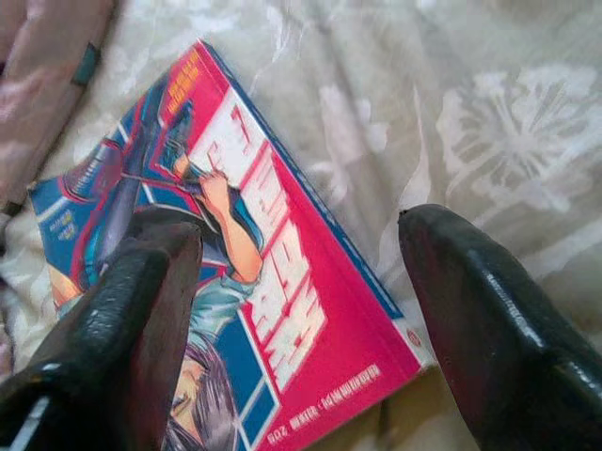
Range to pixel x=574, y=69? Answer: 0.12 metres
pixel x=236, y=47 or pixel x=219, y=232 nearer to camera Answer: Pixel x=219, y=232
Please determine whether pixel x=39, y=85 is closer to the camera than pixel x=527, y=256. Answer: No
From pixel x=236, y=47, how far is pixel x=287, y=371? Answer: 0.17 metres
